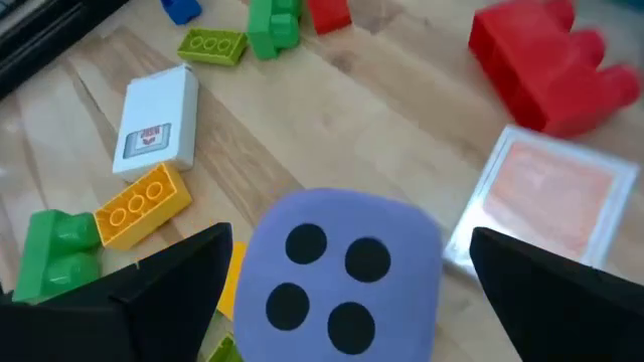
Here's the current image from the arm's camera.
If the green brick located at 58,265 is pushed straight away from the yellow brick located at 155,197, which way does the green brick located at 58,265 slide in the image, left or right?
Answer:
left
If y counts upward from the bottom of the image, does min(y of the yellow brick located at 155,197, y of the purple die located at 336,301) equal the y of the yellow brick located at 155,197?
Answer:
no
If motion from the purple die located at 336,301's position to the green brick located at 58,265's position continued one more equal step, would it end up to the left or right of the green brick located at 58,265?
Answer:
left
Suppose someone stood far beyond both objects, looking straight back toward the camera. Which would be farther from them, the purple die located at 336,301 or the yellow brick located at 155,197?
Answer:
the purple die
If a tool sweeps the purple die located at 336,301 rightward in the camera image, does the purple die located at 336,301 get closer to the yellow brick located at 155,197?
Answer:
no
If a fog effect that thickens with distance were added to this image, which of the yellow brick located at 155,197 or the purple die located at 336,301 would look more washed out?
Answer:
the yellow brick
